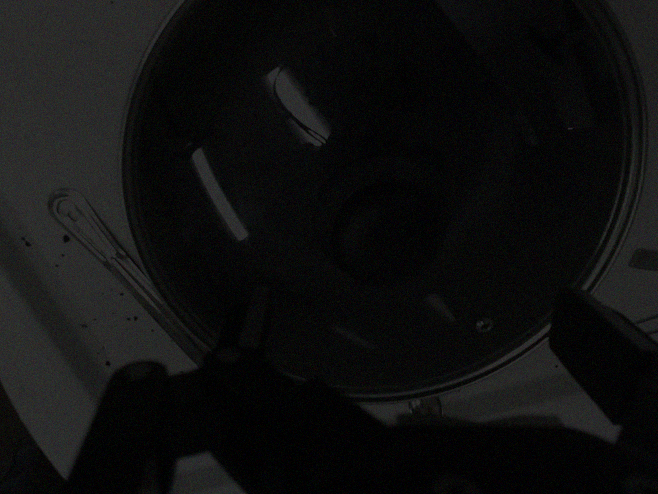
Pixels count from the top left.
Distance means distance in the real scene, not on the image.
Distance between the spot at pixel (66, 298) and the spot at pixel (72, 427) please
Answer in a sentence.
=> The vector from the spot at pixel (66, 298) to the spot at pixel (72, 427) has a length of 14.7 cm.
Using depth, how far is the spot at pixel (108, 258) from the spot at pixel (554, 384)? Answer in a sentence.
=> Taking depth into account, the spot at pixel (108, 258) and the spot at pixel (554, 384) are 38.5 cm apart.
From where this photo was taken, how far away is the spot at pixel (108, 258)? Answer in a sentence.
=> From the lens, the spot at pixel (108, 258) is about 40.8 cm away.
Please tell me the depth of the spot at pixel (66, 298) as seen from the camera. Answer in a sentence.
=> From the viewpoint of this photo, the spot at pixel (66, 298) is 42.6 cm away.
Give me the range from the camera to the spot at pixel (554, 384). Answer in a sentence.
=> The distance between the lens and the spot at pixel (554, 384) is 42.7 cm.
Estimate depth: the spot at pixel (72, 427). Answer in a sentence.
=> The spot at pixel (72, 427) is at a depth of 48.4 cm.
